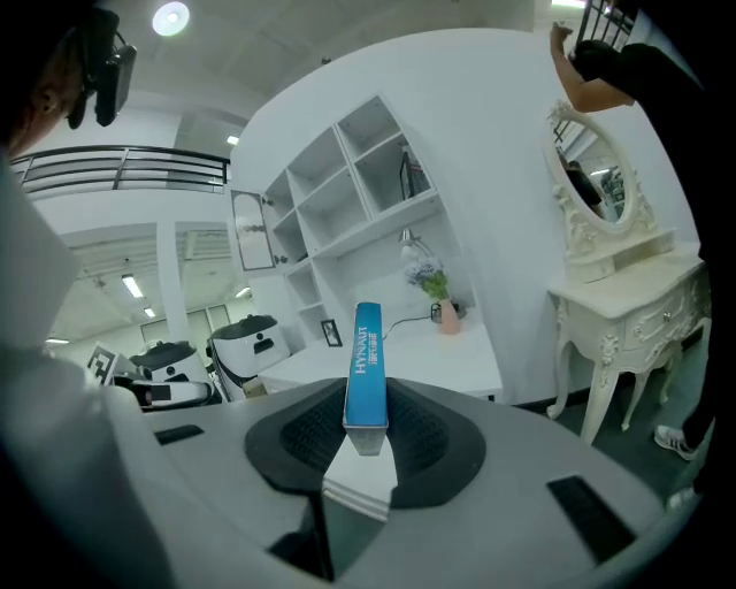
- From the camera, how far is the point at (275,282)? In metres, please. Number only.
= 1.610
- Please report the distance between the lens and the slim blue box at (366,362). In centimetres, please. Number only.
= 10.9
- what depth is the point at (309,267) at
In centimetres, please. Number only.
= 104.5
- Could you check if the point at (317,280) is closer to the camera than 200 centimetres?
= yep
